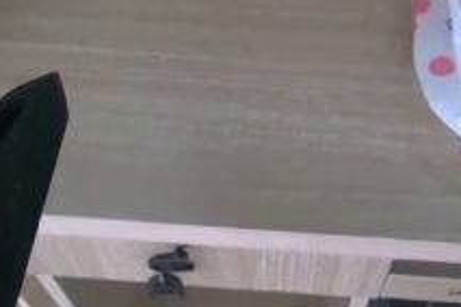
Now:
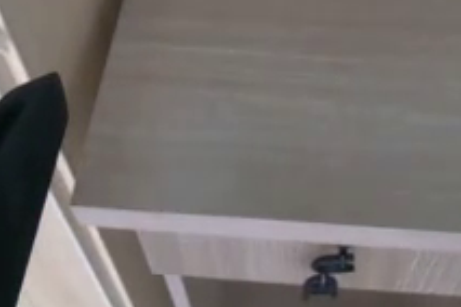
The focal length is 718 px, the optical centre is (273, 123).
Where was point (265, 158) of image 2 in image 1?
[97, 155]
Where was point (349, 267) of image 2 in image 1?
[187, 265]
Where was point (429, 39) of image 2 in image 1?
[281, 36]
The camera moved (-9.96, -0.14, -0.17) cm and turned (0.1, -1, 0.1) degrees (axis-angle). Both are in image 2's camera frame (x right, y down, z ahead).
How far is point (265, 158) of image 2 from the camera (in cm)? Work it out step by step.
Same point in image 1: (97, 155)
Lens distortion: small
With the camera's turn undone = (97, 155) rotated by (-0.1, 1, -0.1) degrees = (110, 156)
Shift in x = 110 - 265 = -155 px
Pixels from centre = 110 - 273 = -163 px
Depth = (focal length · move right - pixels from centre · move ahead) / shift = (718 · (-9.96) - (-163) · (-0.17)) / (-155) = (-7151.28 - 27.71) / (-155) = -7178.99 / (-155) = 46.3 cm
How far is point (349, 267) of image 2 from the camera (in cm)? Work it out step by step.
Same point in image 1: (187, 265)
Lens distortion: small
With the camera's turn undone = (187, 265) rotated by (-0.1, 1, -0.1) degrees = (200, 266)
Shift in x = 200 - 349 = -149 px
Pixels from centre = 200 - 273 = -73 px
Depth = (focal length · move right - pixels from centre · move ahead) / shift = (718 · (-9.96) - (-73) · (-0.17)) / (-149) = (-7151.28 - 12.41) / (-149) = -7163.69 / (-149) = 48.1 cm
